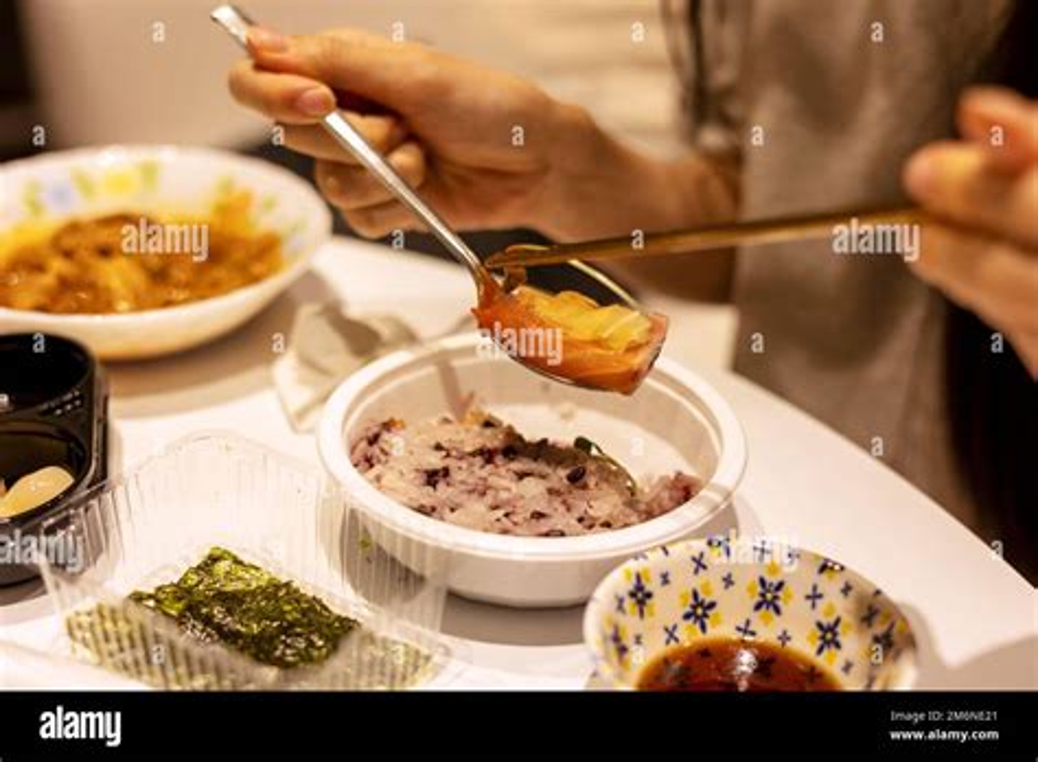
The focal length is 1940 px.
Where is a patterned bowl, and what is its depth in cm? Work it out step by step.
Position in the image: (747, 612)
Endpoints: (594, 598), (909, 629)
Size in pixels = sqrt((909 - 594)**2 + (629 - 598)**2) = 317 px
Physical size ~ 9.4 cm
Distance from the camera = focal length * physical size / size in pixels = 1940 * 9.4 / 317 = 57.5 cm
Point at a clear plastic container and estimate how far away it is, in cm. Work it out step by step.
Position in the image: (261, 535)
Endpoints: (47, 530), (441, 605)
Size in pixels = sqrt((441 - 47)**2 + (605 - 530)**2) = 401 px
Physical size ~ 12.7 cm
Distance from the camera = focal length * physical size / size in pixels = 1940 * 12.7 / 401 = 61.4 cm
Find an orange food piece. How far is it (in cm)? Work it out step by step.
Position in the image: (572, 336)
Endpoints: (474, 307), (655, 358)
Size in pixels = sqrt((655 - 474)**2 + (358 - 307)**2) = 188 px
Physical size ~ 6.0 cm
Distance from the camera = focal length * physical size / size in pixels = 1940 * 6.0 / 188 = 61.9 cm
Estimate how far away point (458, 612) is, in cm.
61.2
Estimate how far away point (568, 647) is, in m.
0.599
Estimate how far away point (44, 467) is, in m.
0.641
